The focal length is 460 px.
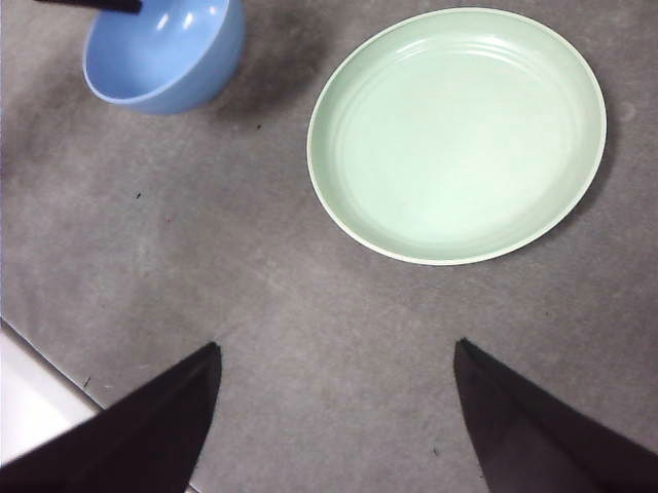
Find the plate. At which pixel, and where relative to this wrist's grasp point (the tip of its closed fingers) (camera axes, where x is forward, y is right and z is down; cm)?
(458, 133), offset (21.9, 8.8, -11.2)

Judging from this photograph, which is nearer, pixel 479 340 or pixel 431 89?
pixel 479 340

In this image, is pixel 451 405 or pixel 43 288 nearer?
pixel 451 405

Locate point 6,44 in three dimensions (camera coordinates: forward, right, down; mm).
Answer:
(531, -381, -232)

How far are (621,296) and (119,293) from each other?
363 millimetres

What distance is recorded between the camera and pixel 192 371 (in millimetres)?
103

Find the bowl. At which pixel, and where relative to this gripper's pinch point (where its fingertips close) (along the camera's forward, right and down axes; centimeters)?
[166, 50], offset (30.7, -15.9, -20.9)

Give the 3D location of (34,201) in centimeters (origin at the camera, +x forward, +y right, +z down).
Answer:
(43.9, -28.5, -4.1)

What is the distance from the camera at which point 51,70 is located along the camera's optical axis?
1.619 feet

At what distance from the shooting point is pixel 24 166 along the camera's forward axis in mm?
458

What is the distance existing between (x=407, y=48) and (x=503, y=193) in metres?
0.141

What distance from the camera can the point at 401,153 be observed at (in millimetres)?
348

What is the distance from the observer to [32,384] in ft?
1.231

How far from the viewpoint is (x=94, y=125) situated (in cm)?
45.0

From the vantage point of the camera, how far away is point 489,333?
11.65 inches

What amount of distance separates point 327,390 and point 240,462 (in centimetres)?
7.6

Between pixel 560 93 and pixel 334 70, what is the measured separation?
17.8cm

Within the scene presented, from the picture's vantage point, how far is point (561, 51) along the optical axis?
319mm

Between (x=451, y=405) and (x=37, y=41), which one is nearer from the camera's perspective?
(x=451, y=405)
